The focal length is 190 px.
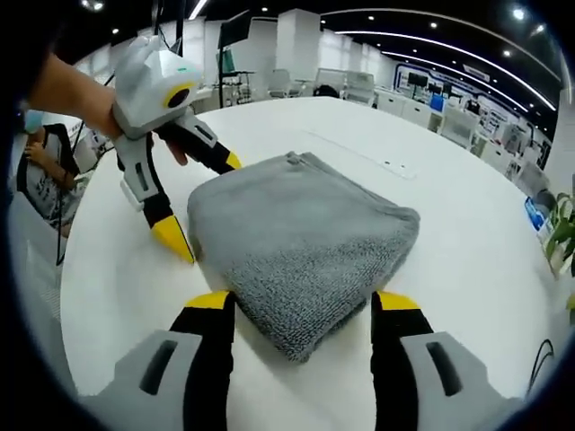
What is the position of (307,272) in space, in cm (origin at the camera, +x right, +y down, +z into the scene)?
(0.6, 3.6, 10.8)

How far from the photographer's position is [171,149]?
19.1cm

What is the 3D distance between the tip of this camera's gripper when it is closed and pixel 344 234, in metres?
0.04

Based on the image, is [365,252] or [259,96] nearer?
[365,252]

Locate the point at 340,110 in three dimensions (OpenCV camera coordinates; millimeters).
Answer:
(174, -401, 671)

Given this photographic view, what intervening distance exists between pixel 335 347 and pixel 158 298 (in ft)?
0.51

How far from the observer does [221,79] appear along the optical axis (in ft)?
4.80

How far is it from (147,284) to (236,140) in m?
0.34

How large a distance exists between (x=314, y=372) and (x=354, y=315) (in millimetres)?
55

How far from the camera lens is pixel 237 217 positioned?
0.477ft

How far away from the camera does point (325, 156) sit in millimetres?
326

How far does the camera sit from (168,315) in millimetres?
115

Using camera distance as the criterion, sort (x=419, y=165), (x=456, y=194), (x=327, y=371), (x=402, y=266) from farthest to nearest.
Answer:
(x=419, y=165) → (x=456, y=194) → (x=402, y=266) → (x=327, y=371)

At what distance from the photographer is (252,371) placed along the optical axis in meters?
0.09

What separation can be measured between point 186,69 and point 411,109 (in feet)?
8.86

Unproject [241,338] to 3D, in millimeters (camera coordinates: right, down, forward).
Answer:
(-41, 93, 112)

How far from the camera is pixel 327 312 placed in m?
0.09

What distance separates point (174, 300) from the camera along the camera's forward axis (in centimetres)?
12.6

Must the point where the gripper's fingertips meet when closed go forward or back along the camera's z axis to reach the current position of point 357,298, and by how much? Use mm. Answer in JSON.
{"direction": "back", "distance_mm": 30}

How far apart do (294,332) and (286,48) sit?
5.00 meters

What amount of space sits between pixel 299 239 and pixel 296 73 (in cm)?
475.5

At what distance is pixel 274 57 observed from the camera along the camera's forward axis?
3.74 m

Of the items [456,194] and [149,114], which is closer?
[149,114]

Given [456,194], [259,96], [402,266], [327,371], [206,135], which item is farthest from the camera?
[259,96]

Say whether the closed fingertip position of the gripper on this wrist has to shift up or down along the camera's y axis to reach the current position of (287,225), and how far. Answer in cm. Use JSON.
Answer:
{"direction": "up", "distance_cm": 4.5}

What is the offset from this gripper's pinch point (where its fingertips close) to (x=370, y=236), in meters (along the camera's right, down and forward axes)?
(0.042, -0.037, 0.003)
